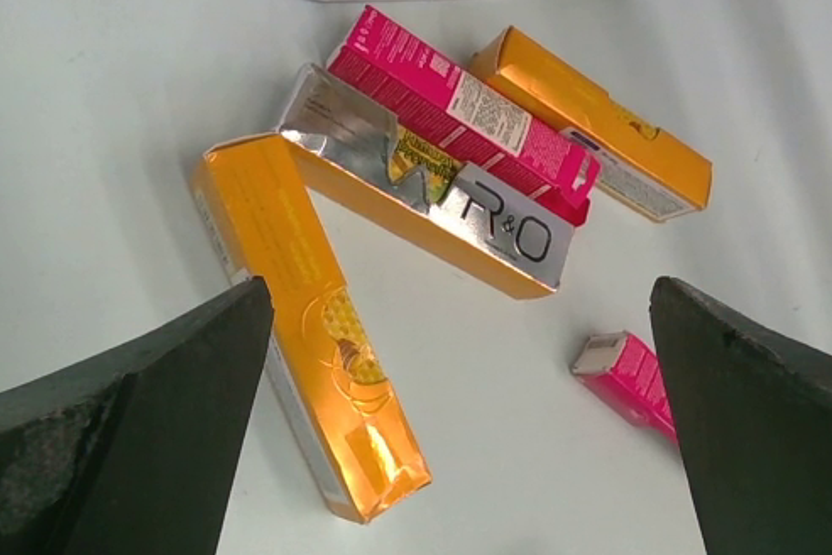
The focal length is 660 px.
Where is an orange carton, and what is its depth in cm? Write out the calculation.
Location: (333, 390)
Endpoints: (230, 143), (384, 507)
Apparent size = sqrt((384 - 230)^2 + (507 - 143)^2) = 395 px
Actual size: about 18.3 cm
Distance = focal length * actual size / apparent size = 660 * 18.3 / 395 = 30.6 cm
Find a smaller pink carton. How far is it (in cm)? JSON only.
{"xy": [616, 366], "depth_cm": 40.6}
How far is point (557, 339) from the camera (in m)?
0.433
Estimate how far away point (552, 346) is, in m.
0.429
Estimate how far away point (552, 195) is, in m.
0.427
